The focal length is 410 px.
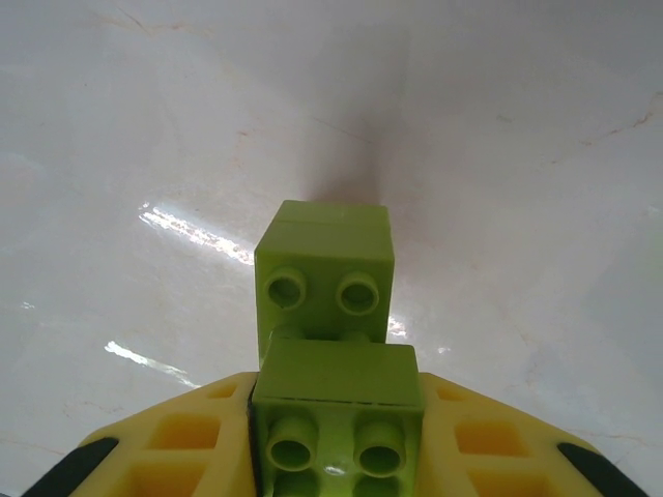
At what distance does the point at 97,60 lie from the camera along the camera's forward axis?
0.484 feet

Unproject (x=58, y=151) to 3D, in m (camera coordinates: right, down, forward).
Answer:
(-0.110, -0.039, 0.163)

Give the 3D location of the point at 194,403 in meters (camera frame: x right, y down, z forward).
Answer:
(-0.025, 0.029, 0.076)

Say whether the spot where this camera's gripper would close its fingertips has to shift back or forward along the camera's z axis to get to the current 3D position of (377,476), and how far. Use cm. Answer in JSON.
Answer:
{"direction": "back", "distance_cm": 2.2}

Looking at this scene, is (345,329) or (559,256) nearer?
(345,329)

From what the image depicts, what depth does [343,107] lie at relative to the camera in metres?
0.15

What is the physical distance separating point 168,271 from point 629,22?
0.20 m

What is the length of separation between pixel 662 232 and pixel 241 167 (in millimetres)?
167

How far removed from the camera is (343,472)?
3.01 inches

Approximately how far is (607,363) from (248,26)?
0.21 meters

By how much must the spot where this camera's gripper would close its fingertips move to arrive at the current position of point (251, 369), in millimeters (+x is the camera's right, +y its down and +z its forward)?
(-40, 26, 109)

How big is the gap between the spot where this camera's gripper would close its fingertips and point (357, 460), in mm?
24

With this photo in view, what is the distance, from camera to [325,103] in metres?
0.15

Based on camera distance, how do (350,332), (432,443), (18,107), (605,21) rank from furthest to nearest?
(18,107)
(605,21)
(350,332)
(432,443)

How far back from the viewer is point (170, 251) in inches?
7.02

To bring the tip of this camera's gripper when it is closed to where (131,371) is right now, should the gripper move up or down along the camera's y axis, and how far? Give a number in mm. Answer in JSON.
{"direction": "down", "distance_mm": 30}

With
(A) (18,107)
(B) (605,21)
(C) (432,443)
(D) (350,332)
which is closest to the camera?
(C) (432,443)

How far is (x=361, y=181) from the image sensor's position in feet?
0.52

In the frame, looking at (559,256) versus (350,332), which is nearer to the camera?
(350,332)

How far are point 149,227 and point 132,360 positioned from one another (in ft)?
0.26

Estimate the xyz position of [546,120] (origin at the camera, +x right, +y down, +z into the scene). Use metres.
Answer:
(0.077, -0.046, 0.144)

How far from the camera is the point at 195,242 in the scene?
0.18m

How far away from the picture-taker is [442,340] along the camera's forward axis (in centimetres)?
18.6

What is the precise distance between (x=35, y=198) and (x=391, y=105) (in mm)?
153

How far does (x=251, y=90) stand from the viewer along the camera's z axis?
14.8cm

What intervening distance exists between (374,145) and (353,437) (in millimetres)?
108

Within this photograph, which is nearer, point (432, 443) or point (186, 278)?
point (432, 443)
